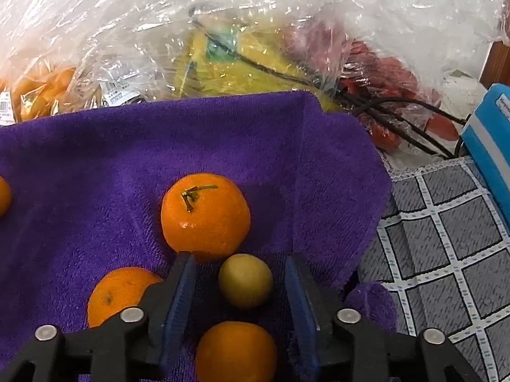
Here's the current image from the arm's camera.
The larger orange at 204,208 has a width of 40 mm.
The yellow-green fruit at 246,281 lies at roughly 119 mm from the camera.
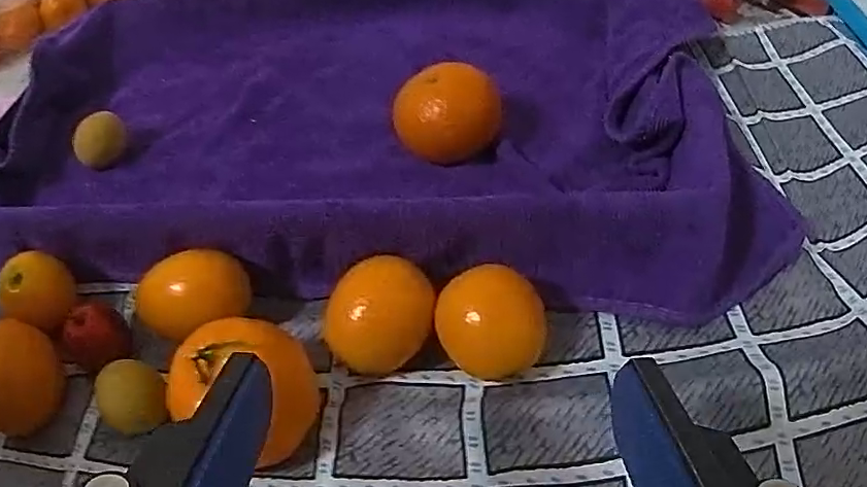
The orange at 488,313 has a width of 30 mm.
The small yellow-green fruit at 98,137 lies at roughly 267 mm from the camera.
